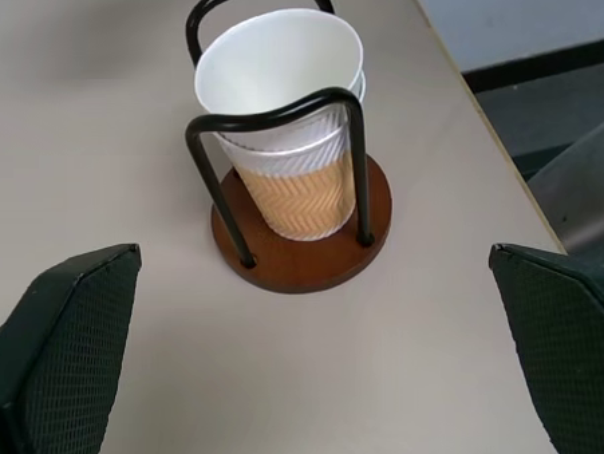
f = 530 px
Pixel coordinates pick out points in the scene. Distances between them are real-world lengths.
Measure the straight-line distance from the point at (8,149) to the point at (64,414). 36.5cm.
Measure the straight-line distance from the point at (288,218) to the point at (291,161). 5.3cm.
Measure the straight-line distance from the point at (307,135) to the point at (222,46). 6.4cm.
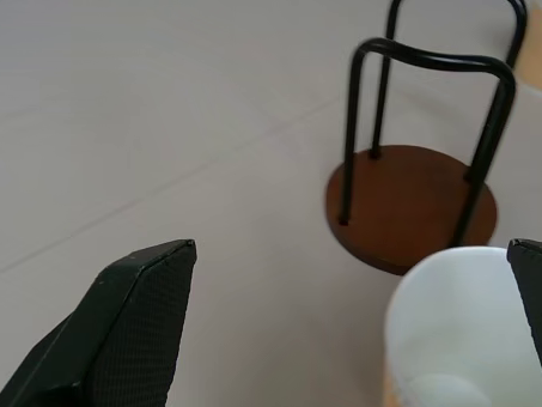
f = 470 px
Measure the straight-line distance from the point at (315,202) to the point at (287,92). 12.8cm.
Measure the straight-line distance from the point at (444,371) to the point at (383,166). 14.9cm.
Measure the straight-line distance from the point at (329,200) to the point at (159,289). 22.1cm.
